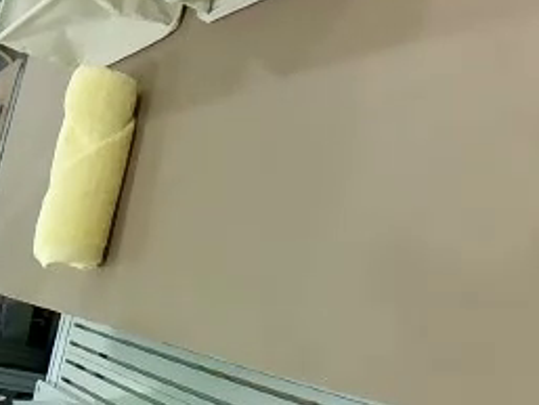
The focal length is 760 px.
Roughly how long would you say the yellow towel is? My estimate is 0.210 m.
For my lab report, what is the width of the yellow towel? I'd estimate 0.076 m.
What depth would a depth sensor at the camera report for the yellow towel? That's 0.775 m.
